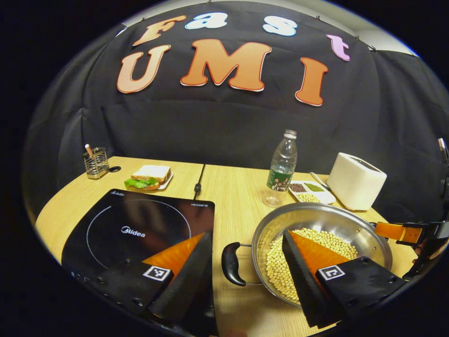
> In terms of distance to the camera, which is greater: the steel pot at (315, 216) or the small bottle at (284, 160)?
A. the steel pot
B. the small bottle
B
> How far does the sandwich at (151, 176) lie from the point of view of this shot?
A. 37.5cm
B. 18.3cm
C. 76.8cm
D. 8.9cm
A
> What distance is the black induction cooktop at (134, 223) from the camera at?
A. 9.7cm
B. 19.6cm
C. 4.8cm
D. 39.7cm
B
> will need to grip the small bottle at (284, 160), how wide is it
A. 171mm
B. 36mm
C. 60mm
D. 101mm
C
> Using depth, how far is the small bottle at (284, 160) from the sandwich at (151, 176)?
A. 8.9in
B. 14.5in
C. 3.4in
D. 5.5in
B
